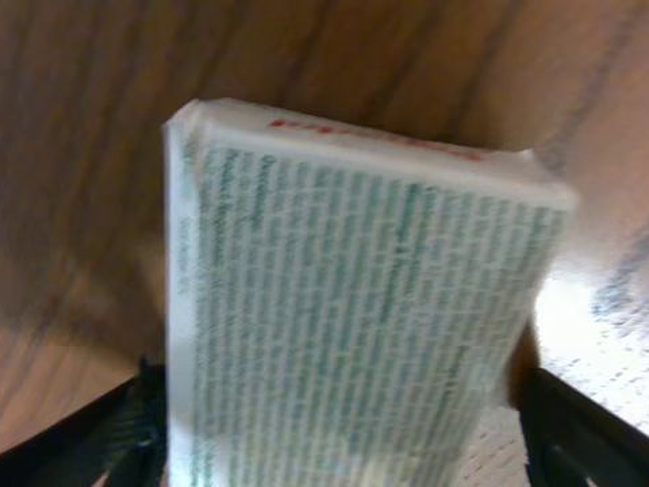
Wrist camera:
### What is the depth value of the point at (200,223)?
Maybe 0.067 m.

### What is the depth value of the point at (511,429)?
Maybe 0.098 m.

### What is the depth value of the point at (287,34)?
Maybe 0.070 m.

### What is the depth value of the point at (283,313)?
Maybe 0.073 m.

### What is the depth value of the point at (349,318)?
Maybe 0.074 m.

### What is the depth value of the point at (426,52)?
Maybe 0.069 m.

